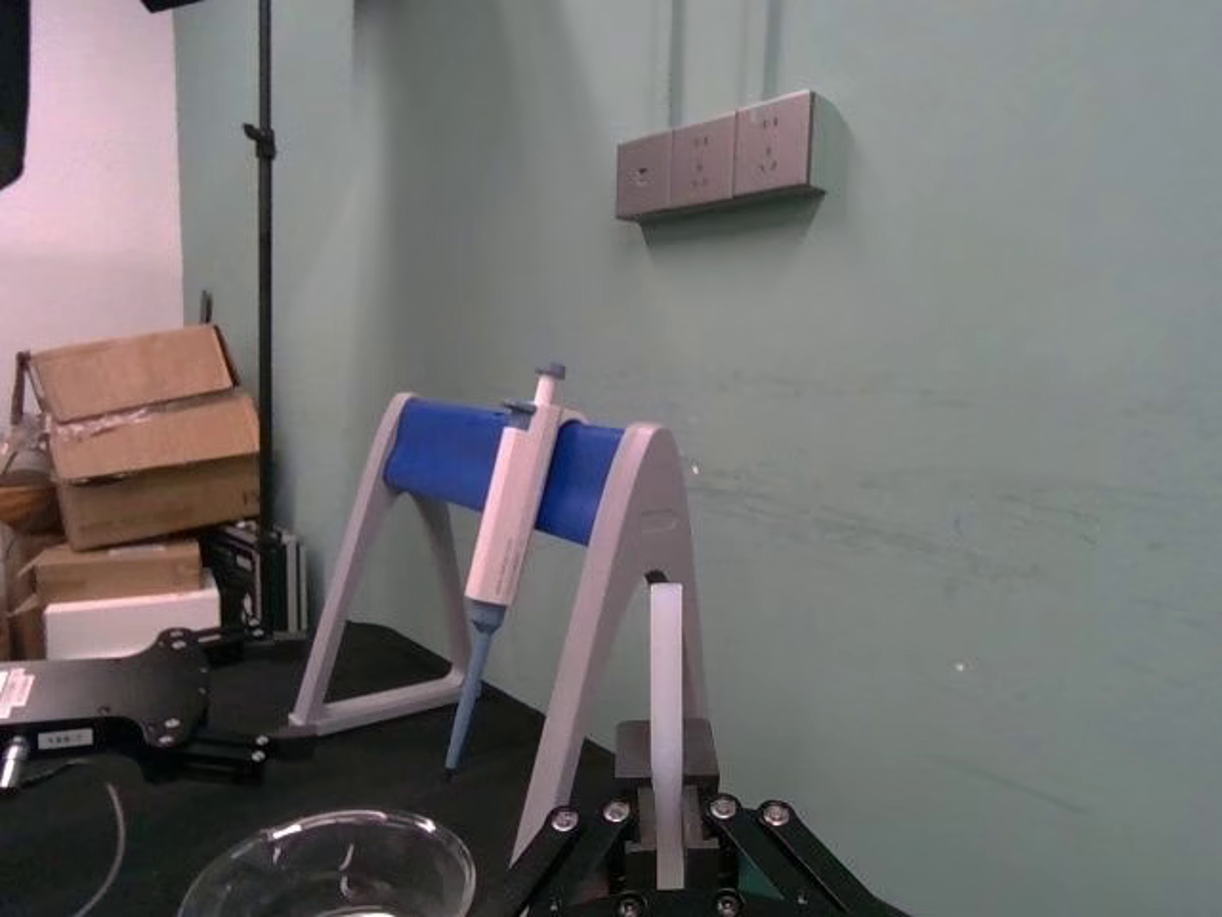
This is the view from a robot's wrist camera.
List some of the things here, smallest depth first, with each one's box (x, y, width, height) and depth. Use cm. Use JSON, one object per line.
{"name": "clear glass bowl", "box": [178, 810, 297, 107], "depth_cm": 29.6}
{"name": "blue and white pipette stand", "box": [281, 373, 425, 483], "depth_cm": 39.8}
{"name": "wall power socket", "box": [617, 90, 210, 132], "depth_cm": 71.9}
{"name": "white box", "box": [44, 571, 176, 88], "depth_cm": 149.9}
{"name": "cardboard box", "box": [27, 541, 175, 65], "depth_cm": 151.3}
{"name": "cardboard box", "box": [31, 325, 229, 225], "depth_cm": 157.7}

